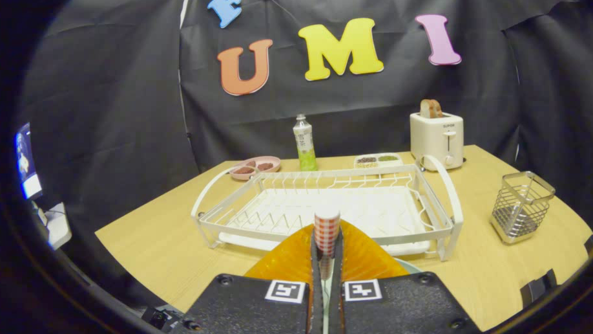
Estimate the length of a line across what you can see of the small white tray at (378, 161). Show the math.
Physical size ≈ 16.3 cm
Edges: (354, 162), (400, 158)
Size in the image = √((400 - 354)² + (162 - 158)²) = 46 px
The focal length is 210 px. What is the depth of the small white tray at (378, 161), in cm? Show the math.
Distance = focal length · physical size / size in the image = 210 · 16.3 / 46 = 74.4 cm
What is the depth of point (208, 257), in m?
0.25
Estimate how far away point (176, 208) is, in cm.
45.0
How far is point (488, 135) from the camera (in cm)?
77.6
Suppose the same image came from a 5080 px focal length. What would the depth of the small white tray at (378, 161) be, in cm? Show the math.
Distance = focal length · physical size / size in the image = 5080 · 16.3 / 46 = 1800.1 cm
